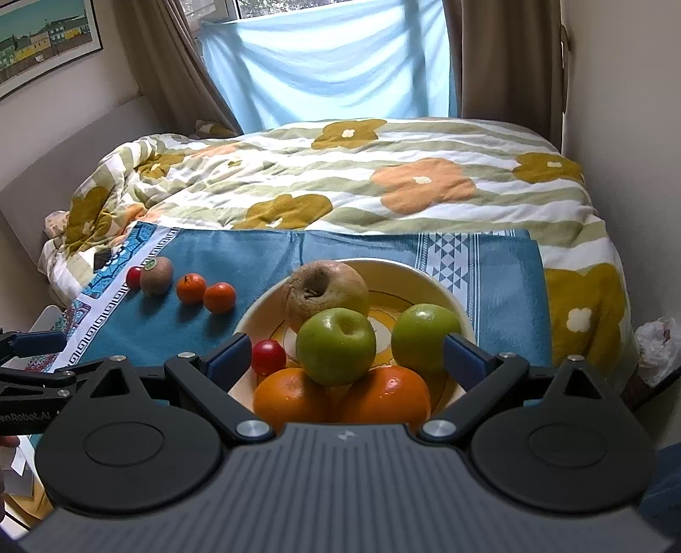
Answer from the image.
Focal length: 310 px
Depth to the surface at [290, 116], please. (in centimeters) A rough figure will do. 160 cm
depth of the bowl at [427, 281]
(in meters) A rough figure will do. 0.28 m
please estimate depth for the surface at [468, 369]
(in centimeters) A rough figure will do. 10 cm
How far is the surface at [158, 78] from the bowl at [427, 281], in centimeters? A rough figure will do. 197 cm
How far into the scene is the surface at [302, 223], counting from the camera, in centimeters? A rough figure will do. 79 cm
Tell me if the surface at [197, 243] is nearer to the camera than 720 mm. yes
